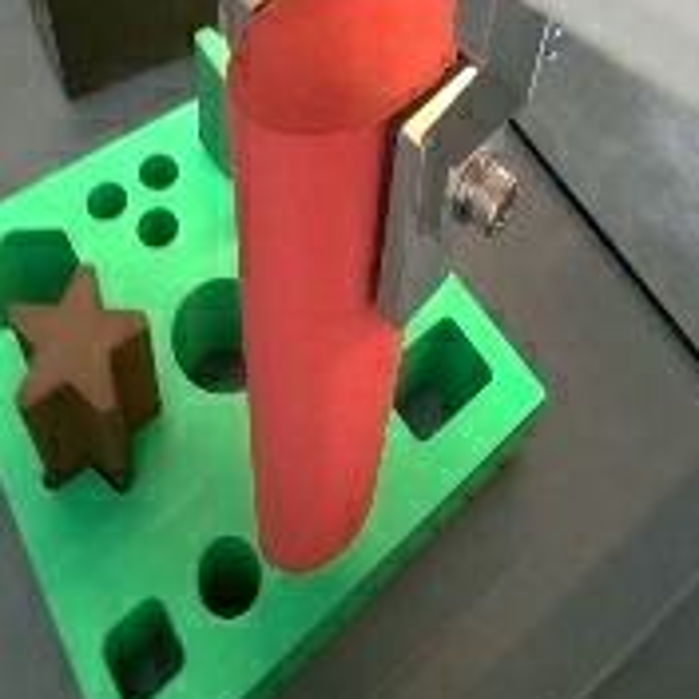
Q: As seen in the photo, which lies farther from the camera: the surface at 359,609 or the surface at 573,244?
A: the surface at 573,244
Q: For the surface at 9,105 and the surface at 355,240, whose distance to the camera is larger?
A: the surface at 9,105
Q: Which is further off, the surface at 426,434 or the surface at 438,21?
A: the surface at 426,434
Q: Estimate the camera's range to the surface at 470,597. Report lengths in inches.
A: 12.5 in
